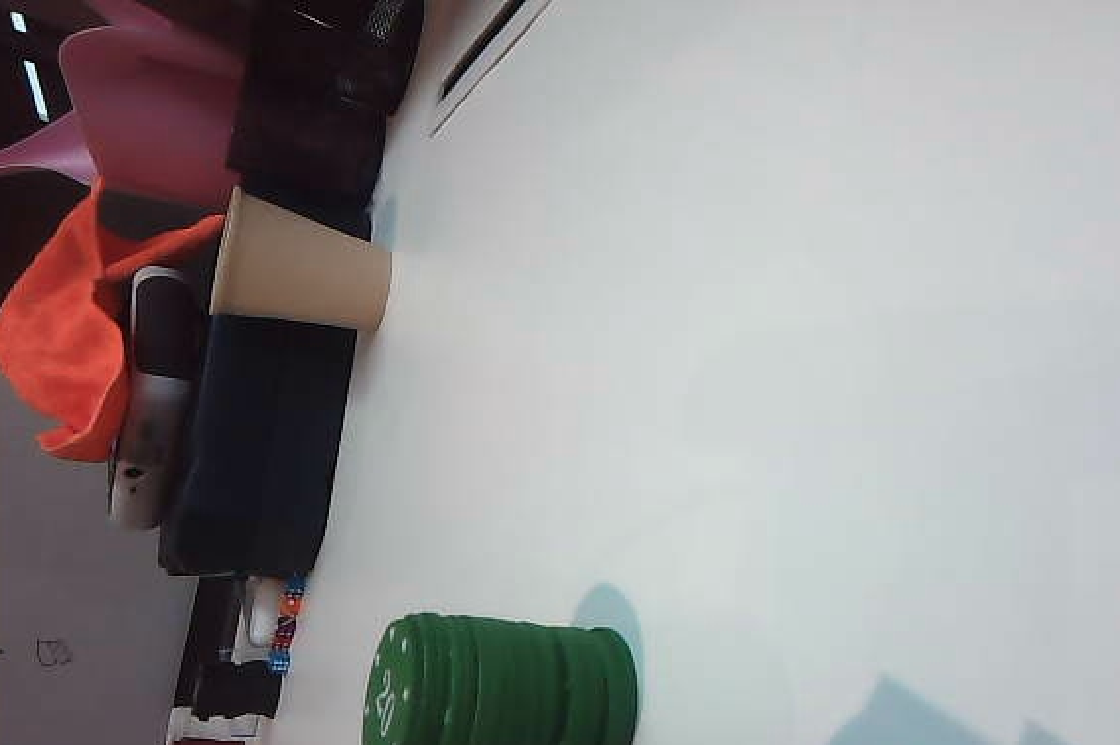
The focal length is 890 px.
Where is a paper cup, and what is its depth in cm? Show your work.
Position in the image: (306, 274)
Endpoints: (221, 251), (389, 282)
Span in the image = sqrt((389 - 221)^2 + (282 - 251)^2) = 171 px
Real span: about 9.3 cm
Depth = focal length * real span / span in the image = 890 * 9.3 / 171 = 48.4 cm
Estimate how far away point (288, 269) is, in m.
0.510
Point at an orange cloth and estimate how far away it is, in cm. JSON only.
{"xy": [77, 355], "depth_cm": 59.6}
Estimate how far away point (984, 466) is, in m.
0.136
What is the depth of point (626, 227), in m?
0.262
